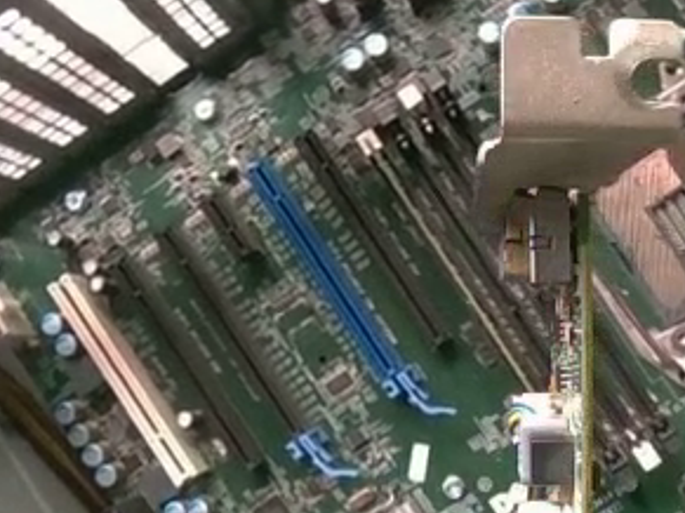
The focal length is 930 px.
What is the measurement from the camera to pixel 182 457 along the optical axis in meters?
0.333

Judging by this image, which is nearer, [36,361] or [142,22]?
[142,22]

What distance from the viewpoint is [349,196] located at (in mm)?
339

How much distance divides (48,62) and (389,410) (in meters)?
0.157

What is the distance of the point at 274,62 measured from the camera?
14.08 inches

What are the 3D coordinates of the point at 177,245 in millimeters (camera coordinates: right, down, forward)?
(-58, -3, 350)

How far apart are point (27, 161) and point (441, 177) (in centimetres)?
14.4

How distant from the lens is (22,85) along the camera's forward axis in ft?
1.003

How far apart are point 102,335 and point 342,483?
0.329 feet

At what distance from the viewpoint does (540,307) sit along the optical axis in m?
0.326

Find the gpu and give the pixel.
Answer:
(575, 116)

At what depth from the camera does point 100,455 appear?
348mm

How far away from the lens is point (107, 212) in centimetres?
36.3

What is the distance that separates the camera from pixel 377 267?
0.340 m

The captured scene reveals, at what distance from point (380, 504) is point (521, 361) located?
0.240ft

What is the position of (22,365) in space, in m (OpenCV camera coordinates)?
(-0.118, 0.042, 0.362)

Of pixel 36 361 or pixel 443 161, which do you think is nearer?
pixel 443 161

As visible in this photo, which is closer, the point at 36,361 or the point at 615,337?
the point at 615,337
